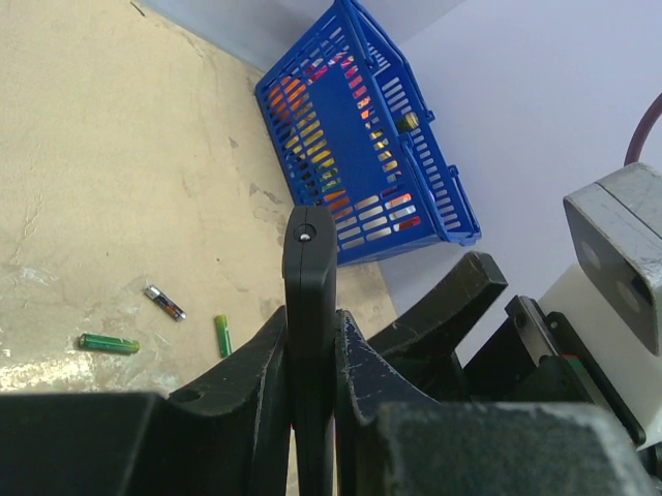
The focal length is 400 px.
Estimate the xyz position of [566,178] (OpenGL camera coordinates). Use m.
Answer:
(0.395, 0.126, -0.690)

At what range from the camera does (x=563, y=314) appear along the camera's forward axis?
16.0 cm

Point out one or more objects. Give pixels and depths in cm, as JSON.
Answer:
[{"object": "remote control", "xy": [307, 258], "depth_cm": 9.5}]

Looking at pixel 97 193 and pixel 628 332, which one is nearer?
pixel 628 332

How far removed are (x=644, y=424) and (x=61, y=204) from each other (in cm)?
39.4

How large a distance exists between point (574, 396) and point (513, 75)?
0.749 metres

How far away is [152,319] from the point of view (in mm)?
355

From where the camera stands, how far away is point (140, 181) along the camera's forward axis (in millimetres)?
401

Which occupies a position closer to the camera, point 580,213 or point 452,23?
point 580,213

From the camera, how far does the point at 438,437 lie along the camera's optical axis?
3.0 centimetres

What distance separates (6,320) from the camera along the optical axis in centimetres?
26.5

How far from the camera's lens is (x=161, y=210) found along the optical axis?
410mm

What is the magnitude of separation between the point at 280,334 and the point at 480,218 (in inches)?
28.19

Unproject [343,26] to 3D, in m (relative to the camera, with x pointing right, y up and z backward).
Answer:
(0.009, 0.313, -0.556)

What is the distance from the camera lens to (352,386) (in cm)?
7.8

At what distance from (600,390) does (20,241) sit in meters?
0.361

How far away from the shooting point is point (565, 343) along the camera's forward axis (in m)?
0.156
